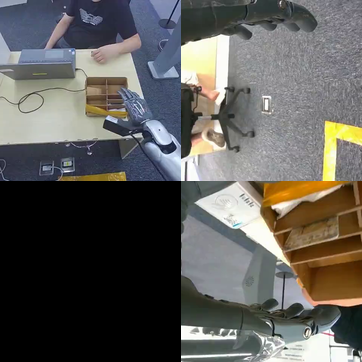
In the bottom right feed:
Input: For this image, determine the depth of the worn card near (311, 233). I need it in centimetres. Use a full sentence.
Output: Measured from the camera, the worn card near (311, 233) is 15.4 centimeters away.
Input: Checking: how far is point (295, 201) from my camera right now, in centimetres? Use a full sentence.
Output: The camera sees point (295, 201) at a depth of 18.0 centimeters.
Input: Point (317, 216) is how far from the camera, in centimetres? Use a full sentence.
Output: From the lens, point (317, 216) is about 17.0 centimeters away.
Input: hey which is further back, point (221, 285) or point (316, 340)
Use a full sentence.
Output: When point (221, 285) and point (316, 340) are compared by camera distance, the farther is point (316, 340).
Input: How far apart are point (213, 273) and the worn card near (311, 233) in real space, point to point, in centimetres? Use a full sentence.
Output: From point (213, 273) to the worn card near (311, 233) it is 279.0 centimeters.
Input: Estimate how far from the lens point (213, 273) is. I need it in centimetres. Use a full sentence.
Output: The distance from the camera to point (213, 273) is 276.8 centimeters.
